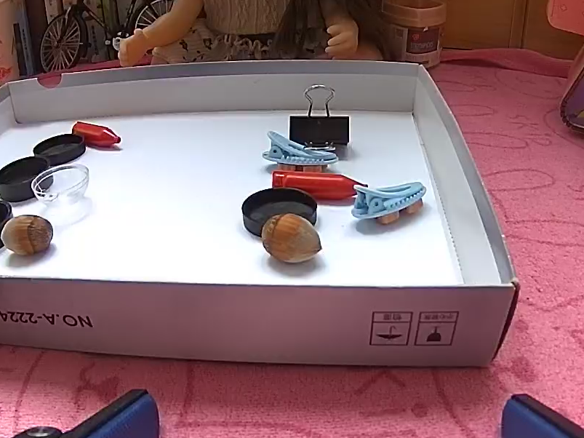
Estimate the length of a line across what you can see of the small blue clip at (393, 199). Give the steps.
Actual size ≈ 3.1 cm
Endpoints: (354, 202), (422, 198)
Size in pixels = sqrt((422 - 354)^2 + (202 - 198)^2) = 68 px
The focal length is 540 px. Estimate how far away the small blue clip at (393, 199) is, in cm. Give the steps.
Depth = focal length * actual size / size in pixels = 540 * 3.1 / 68 = 24.6 cm
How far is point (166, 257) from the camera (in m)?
0.223
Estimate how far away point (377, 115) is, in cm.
34.4
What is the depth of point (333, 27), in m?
0.359
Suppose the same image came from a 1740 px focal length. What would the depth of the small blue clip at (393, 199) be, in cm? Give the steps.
Depth = focal length * actual size / size in pixels = 1740 * 3.1 / 68 = 79.3 cm
